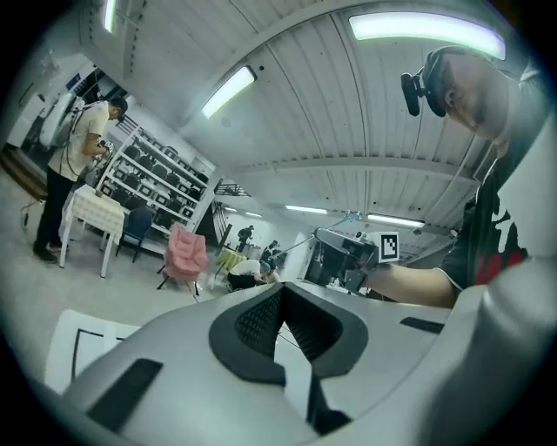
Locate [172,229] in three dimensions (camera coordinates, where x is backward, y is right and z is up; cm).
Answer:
(-174.5, -169.9, -13.3)

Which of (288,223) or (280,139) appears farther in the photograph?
(288,223)

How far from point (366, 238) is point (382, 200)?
9.803 ft

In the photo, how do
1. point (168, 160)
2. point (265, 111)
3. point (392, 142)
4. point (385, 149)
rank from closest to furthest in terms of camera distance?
point (392, 142), point (385, 149), point (265, 111), point (168, 160)

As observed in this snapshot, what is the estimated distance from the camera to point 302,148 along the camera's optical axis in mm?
2110

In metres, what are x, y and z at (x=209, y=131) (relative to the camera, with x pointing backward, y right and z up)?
(-2.339, -1.541, 1.936)

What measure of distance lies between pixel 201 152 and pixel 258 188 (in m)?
2.059

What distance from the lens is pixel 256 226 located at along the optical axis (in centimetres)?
536.1

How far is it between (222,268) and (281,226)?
2.834 metres

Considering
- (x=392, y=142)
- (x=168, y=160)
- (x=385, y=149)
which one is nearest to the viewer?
(x=392, y=142)

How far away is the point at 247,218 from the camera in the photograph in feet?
18.426

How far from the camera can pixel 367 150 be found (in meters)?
1.587

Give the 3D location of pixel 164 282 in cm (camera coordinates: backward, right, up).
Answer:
(-128.6, -150.5, -79.8)

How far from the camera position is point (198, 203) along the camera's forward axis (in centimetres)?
270.6

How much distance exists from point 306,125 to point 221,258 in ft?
10.296

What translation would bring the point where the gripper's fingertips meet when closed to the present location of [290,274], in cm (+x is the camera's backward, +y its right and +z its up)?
(-469.4, 36.6, -199.5)

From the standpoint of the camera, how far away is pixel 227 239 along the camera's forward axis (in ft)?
18.340

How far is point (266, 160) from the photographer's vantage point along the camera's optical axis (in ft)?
8.514

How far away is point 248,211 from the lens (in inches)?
215.12

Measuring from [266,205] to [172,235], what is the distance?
12.365 ft

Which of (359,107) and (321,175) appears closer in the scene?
(359,107)

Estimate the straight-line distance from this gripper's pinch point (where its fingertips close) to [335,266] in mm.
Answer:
233

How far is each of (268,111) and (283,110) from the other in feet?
0.790

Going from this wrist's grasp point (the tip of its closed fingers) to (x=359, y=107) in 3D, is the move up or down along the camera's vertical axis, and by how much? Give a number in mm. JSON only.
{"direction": "up", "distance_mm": 1373}

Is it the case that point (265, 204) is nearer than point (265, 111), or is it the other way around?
point (265, 111)

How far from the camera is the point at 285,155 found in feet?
7.964

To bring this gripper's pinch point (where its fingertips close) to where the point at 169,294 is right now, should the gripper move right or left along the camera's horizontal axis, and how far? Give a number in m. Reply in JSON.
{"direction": "left", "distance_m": 1.461}
